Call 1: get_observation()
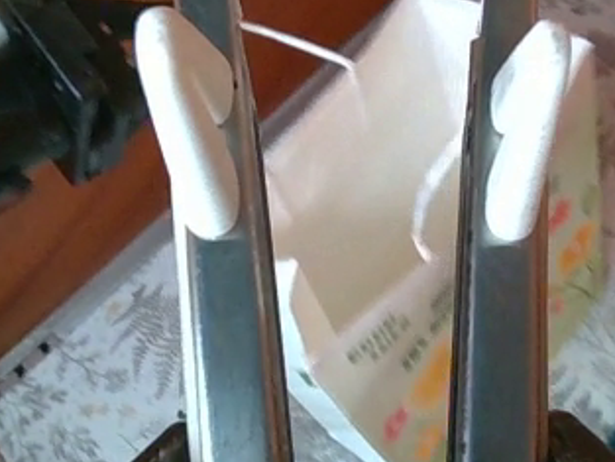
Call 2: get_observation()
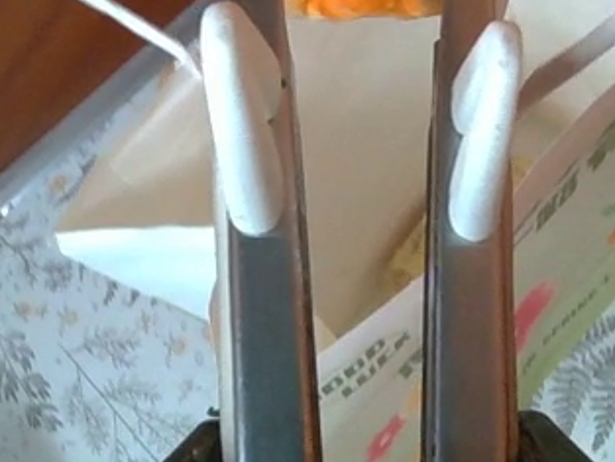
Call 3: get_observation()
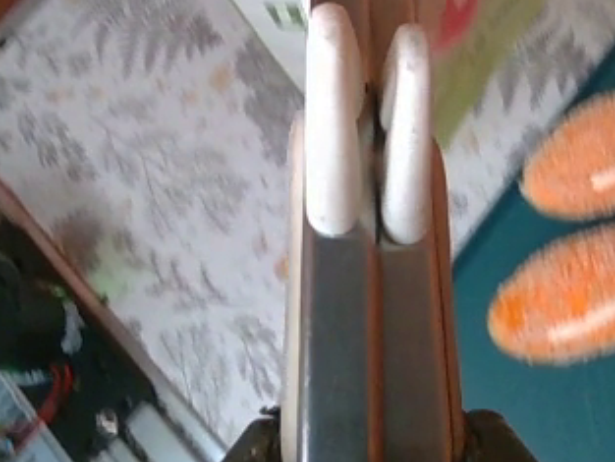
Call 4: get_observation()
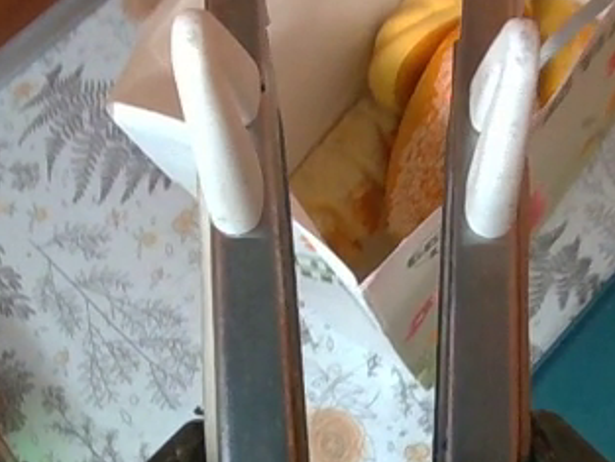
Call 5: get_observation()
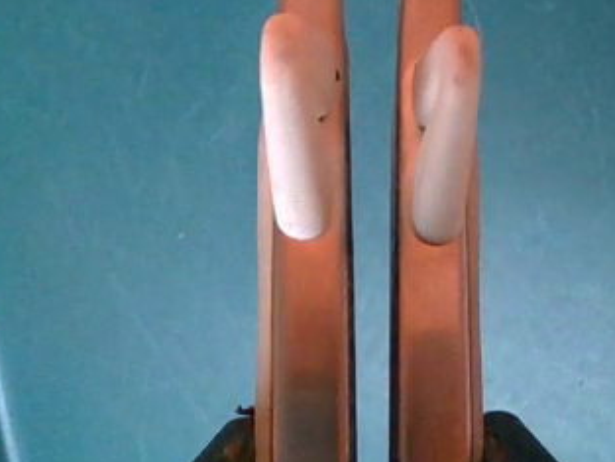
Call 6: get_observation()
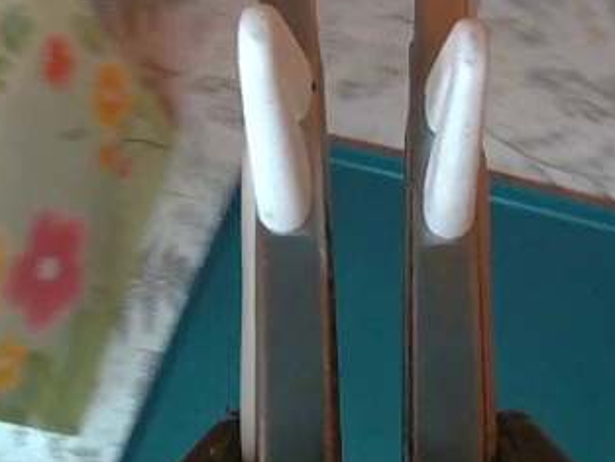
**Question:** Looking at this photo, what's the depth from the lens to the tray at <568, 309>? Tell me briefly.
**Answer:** 42.9 cm.

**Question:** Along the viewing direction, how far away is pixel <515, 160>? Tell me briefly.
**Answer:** That's 47.3 cm.

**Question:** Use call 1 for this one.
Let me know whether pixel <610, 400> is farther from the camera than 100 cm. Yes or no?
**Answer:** No

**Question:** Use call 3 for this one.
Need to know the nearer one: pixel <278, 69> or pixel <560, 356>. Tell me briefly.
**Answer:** Pixel <560, 356> is closest.

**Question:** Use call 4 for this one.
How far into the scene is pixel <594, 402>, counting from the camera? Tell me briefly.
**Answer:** 42.6 cm from the camera.

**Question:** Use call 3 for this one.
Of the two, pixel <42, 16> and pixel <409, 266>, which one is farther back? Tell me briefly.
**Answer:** Probably pixel <42, 16>.

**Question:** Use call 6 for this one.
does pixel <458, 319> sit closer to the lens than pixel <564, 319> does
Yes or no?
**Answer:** Yes

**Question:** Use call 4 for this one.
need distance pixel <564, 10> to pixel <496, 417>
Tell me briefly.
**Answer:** That's roughly 35.4 cm.

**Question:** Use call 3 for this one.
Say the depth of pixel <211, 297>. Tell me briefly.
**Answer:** It's roughly 53.6 cm from the lens.

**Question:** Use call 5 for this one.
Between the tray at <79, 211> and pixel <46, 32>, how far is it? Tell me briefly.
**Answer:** I get 5.8 cm.

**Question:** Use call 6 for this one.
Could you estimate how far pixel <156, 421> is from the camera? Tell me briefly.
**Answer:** Looks like 46.0 cm.

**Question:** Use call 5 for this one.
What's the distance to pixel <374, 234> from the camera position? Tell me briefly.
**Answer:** It's 20.2 cm away.

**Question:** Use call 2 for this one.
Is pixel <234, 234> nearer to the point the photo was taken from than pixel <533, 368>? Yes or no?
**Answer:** Yes

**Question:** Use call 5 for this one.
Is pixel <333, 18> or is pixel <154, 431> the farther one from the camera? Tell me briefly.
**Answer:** Pixel <154, 431> lies farther out.

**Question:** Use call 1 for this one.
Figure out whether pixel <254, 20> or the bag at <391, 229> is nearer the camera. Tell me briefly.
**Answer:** The bag at <391, 229> sits closer.

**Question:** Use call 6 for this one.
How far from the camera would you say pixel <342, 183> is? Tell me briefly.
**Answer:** Maybe 48.8 cm.

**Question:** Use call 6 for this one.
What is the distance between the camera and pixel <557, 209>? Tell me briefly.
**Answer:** Estimated at 45.1 cm.

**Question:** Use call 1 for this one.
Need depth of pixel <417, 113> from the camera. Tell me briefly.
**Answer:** Its depth is about 45.9 cm.

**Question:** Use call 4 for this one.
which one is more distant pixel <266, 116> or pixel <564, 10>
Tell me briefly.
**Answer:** Farther: pixel <564, 10>

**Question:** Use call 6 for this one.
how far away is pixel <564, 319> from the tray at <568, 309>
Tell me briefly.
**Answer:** Somewhere around 0.6 cm.

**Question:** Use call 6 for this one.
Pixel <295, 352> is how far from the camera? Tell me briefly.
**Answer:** 8.1 cm, roughly.

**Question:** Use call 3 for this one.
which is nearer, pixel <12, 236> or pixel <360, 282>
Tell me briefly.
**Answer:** Pixel <360, 282>.

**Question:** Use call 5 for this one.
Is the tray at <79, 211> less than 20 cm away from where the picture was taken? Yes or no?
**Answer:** No

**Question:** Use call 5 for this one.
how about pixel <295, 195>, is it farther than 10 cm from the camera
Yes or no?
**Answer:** No

